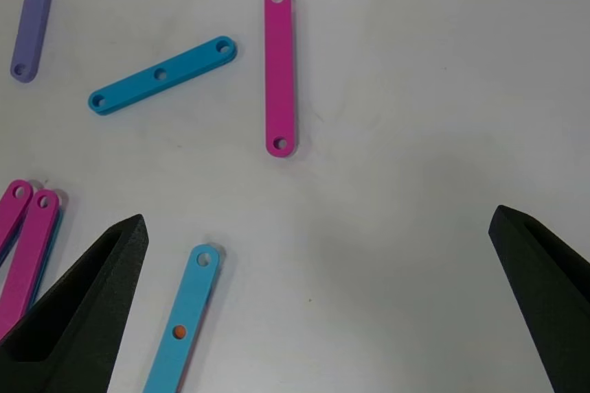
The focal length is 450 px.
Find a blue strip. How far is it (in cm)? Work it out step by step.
Location: (213, 54)
Edge pixels: (90, 108), (235, 44)
Apparent size = √((235 - 90)² + (108 - 44)²) = 158 px
Actual size ≈ 11.8 cm
Distance from the camera = focal length · actual size / apparent size = 450 · 11.8 / 158 = 33.6 cm
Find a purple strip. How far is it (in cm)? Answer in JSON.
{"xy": [26, 49], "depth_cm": 34.7}
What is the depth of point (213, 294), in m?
0.305
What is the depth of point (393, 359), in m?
0.285
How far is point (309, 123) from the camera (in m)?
0.319
